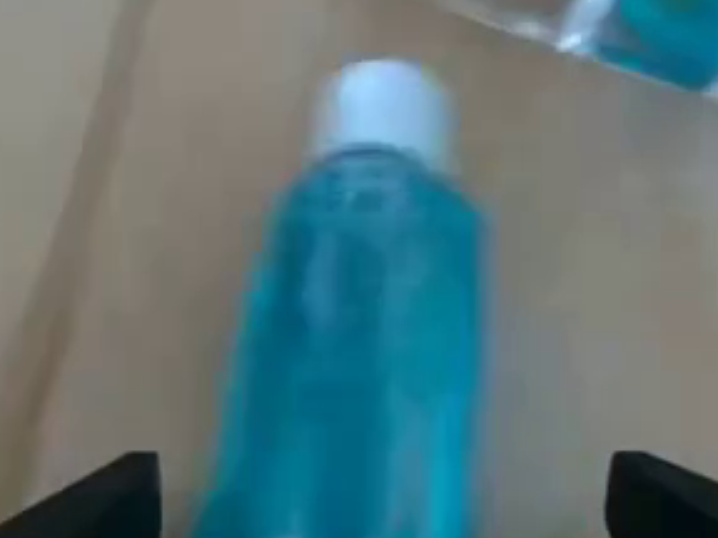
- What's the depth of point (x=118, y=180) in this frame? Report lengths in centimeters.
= 13.6
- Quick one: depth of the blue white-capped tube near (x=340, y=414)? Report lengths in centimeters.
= 9.6
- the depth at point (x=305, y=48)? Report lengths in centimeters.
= 15.9
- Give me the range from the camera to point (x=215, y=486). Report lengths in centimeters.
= 9.9
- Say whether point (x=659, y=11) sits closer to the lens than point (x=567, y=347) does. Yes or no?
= No.
